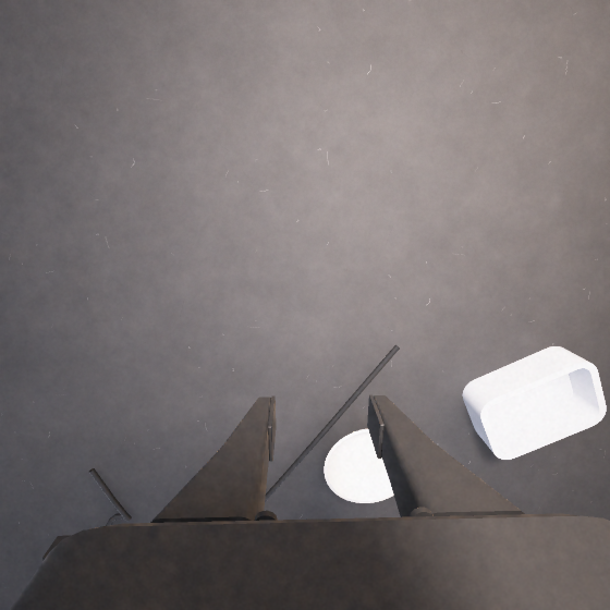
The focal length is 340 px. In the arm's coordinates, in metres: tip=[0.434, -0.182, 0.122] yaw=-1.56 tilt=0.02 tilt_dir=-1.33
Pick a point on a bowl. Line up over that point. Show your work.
Bowl: at (357, 470)
Spot straight below the gripper: (303, 295)
Error right in the image ≈ 0.057 m
Error up in the image ≈ -0.192 m
Image right, in the arm's axes = (cos(yaw), sin(yaw)) = (cos(-1.56), sin(-1.56)) = (0.011, -1.000)
Image up, in the arm's axes = (-sin(yaw), cos(yaw)) = (1.000, 0.011)
Move = error right · image right + error up · image up = 0.057 · (0.011, -1.000) + (-0.192) · (1.000, 0.011) = (-0.191, -0.059) m
New position = tip + move = (0.434, -0.182) + (-0.191, -0.059) = (0.243, -0.241) m
Length of the move = √((-0.191)² + (-0.059)²) = 0.200 m
Already lined up (within 0.02 m)? 0.200 ≥ 0.02, so no
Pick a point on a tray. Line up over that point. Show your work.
Tray: at (535, 406)
Spot straight below the gripper: (303, 295)
Error right in the image ≈ 0.238 m
Error up in the image ≈ -0.121 m
Image right, in the arm's axes = (cos(yaw), sin(yaw)) = (cos(-1.56), sin(-1.56)) = (0.011, -1.000)
Image up, in the arm's axes = (-sin(yaw), cos(yaw)) = (1.000, 0.011)
Move = error right · image right + error up · image up = 0.238 · (0.011, -1.000) + (-0.121) · (1.000, 0.011) = (-0.118, -0.239) m
New position = tip + move = (0.434, -0.182) + (-0.118, -0.239) = (0.316, -0.421) m
Length of the move = √((-0.118)² + (-0.239)²) = 0.267 m
Already lined up (within 0.02 m)? 0.267 ≥ 0.02, so no
